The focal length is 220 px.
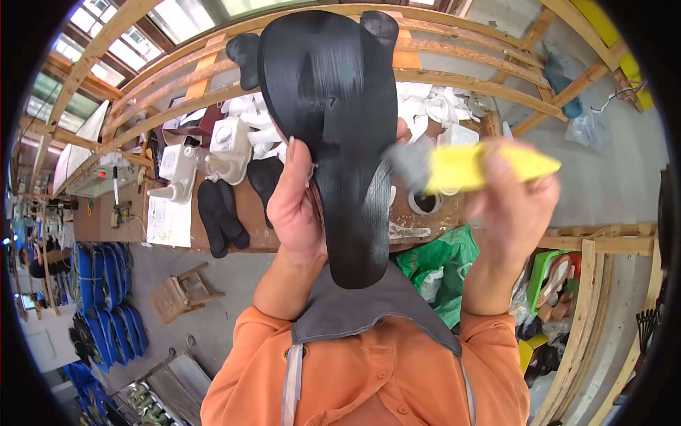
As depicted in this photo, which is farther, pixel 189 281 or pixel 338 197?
pixel 189 281

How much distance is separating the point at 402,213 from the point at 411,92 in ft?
1.317

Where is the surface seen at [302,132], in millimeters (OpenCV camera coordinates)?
(-27, -61, 143)

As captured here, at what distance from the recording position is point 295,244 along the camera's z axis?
180mm

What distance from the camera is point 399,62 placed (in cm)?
33.6

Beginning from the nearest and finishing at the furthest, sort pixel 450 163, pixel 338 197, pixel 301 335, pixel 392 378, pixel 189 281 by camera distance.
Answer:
1. pixel 450 163
2. pixel 338 197
3. pixel 392 378
4. pixel 301 335
5. pixel 189 281

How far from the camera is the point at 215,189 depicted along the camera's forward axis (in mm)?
651

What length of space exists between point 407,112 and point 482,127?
1.057 ft

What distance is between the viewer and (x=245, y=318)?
0.304m

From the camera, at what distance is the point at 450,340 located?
232 mm

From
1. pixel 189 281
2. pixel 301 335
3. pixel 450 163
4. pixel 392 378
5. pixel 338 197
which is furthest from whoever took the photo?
pixel 189 281

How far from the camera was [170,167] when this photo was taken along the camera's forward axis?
1.876 feet

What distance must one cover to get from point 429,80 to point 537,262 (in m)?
0.717

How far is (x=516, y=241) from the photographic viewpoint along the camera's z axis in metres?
0.128

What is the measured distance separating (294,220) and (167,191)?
2.278 ft

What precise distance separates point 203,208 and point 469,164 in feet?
2.422

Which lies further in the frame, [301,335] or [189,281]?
[189,281]

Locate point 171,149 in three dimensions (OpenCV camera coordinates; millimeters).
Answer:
(-597, -249, 577)

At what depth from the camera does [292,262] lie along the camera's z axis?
8.80 inches

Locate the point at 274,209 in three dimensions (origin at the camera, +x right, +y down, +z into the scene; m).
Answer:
(-0.050, -0.008, 0.161)

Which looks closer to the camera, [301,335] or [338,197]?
[338,197]

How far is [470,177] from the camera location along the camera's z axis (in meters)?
0.134

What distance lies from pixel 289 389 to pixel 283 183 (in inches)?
7.82
